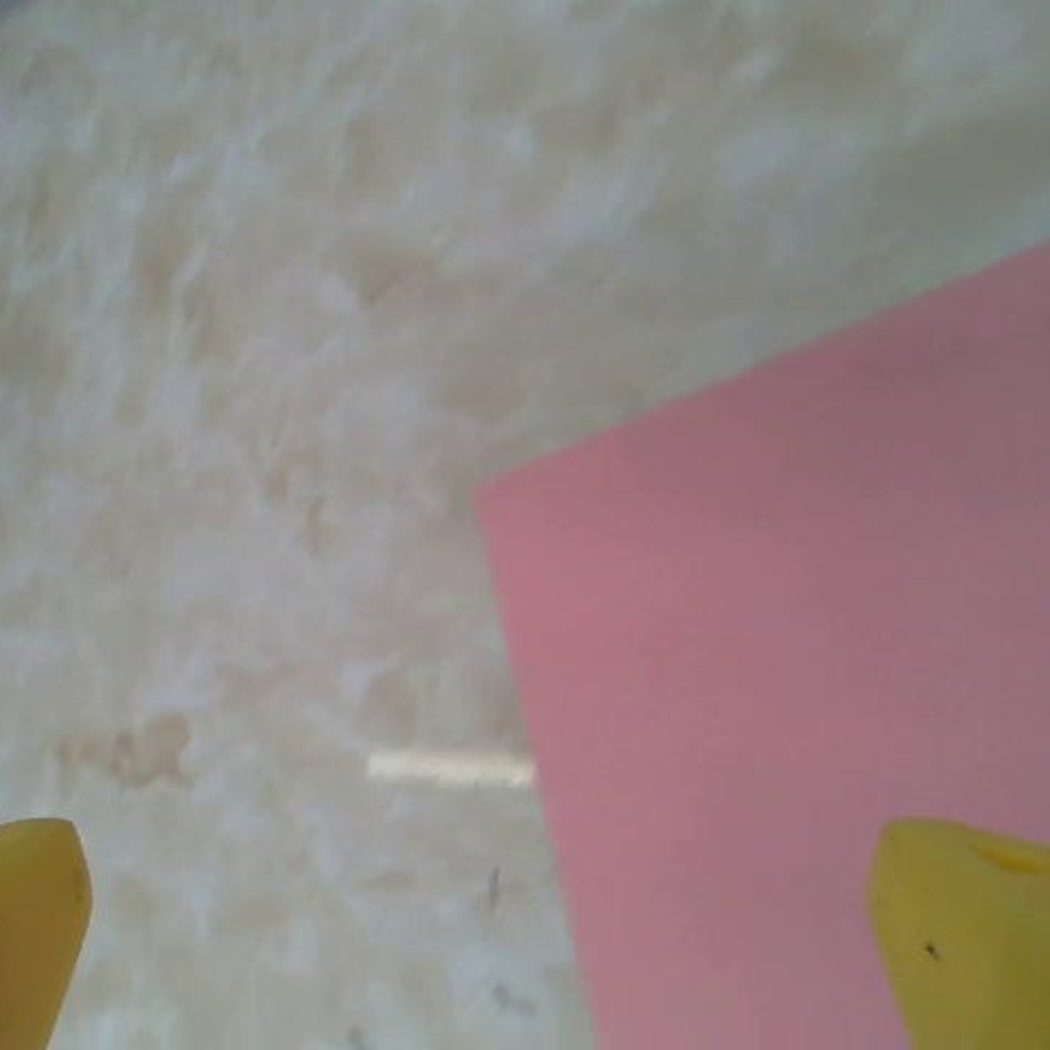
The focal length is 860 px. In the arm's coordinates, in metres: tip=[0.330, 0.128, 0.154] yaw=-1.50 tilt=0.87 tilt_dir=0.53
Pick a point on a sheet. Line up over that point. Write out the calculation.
Sheet: pixel (847, 701)
Spot straight below the gripper: (740, 825)
Offset right in the picture ≈ 0.029 m
Offset up in the picture ≈ 0.029 m
Picture right, in the arm's axes = (cos(yaw), sin(yaw)) = (cos(-1.50), sin(-1.50)) = (0.071, -0.997)
Picture up, in the arm's axes = (-sin(yaw), cos(yaw)) = (0.997, 0.071)
Move = offset right × picture right + offset up × picture up = 0.029 × (0.071, -0.997) + 0.029 × (0.997, 0.071) = (0.031, -0.027) m
New position = tip + move = (0.330, 0.128) + (0.031, -0.027) = (0.361, 0.101) m
Length of the move = √(0.031² + (-0.027)²) = 0.041 m
Lined up before the move (within 0.02 m)? 0.041 ≥ 0.02, so no
